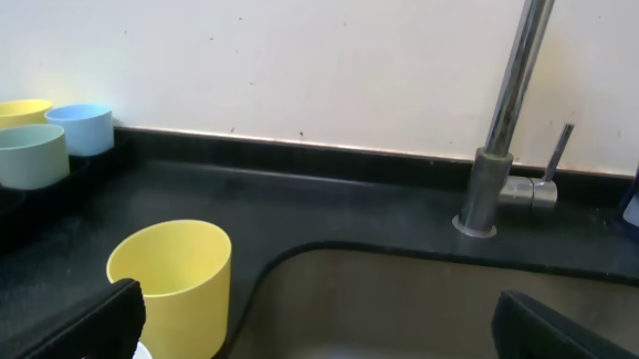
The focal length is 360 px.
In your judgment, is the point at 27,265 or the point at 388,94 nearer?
the point at 27,265

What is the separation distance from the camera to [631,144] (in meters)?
0.45

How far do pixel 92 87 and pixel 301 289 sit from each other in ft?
1.38

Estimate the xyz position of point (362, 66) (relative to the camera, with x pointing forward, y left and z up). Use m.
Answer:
(0.452, -0.053, 0.141)

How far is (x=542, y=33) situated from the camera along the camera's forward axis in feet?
1.05

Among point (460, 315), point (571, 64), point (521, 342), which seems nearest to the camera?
point (521, 342)

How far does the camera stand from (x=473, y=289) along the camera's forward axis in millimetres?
356

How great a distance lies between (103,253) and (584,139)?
56.6 cm

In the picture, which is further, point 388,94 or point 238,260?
point 388,94

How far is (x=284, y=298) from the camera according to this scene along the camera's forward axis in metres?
0.33

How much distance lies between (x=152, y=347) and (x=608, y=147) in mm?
543

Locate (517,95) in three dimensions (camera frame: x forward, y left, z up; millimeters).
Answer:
(343, -190, 80)

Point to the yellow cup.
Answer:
[175, 287]

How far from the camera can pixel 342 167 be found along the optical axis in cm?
49.4

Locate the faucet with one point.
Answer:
(512, 123)

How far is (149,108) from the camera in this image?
515 millimetres

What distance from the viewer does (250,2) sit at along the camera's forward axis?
0.44 meters

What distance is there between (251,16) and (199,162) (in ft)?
0.70

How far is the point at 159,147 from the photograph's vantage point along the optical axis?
520mm
